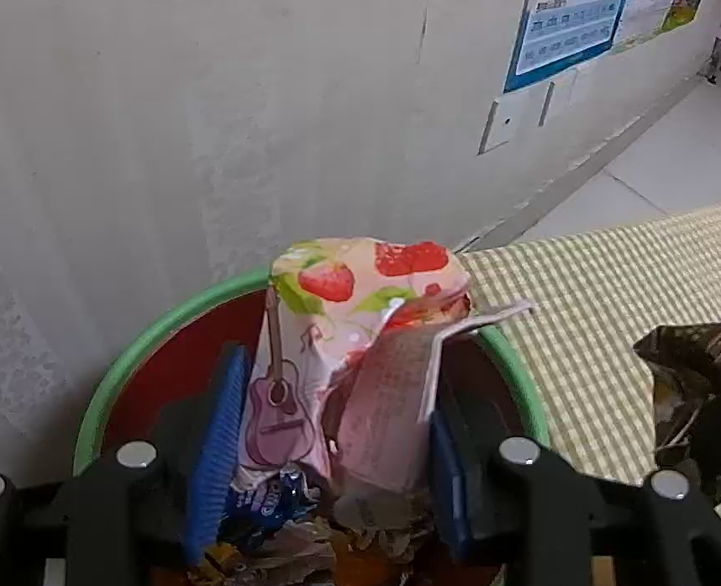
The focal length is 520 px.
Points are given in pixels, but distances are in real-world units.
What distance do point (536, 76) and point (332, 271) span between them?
72.2cm

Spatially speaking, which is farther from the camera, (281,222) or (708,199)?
(708,199)

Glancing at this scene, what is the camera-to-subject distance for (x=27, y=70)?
248mm

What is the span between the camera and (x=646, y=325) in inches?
13.85

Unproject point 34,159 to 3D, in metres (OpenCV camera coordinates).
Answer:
(-0.222, -0.086, 0.292)

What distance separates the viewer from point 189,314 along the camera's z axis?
0.983 ft

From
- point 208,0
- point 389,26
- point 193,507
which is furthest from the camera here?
point 389,26

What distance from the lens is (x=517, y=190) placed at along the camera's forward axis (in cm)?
93.5

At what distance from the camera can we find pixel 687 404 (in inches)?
4.75

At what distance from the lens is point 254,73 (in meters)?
0.376

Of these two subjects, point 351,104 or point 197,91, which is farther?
point 351,104

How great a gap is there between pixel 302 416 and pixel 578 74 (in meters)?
0.910

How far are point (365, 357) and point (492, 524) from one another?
0.046m

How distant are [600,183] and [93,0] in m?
1.267

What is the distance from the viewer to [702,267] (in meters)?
0.400

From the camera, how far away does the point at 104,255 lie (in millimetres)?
391

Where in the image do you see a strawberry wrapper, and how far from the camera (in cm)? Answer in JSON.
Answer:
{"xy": [334, 361], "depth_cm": 10.3}

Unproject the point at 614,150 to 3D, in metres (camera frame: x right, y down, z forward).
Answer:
(0.712, -0.372, 1.272)
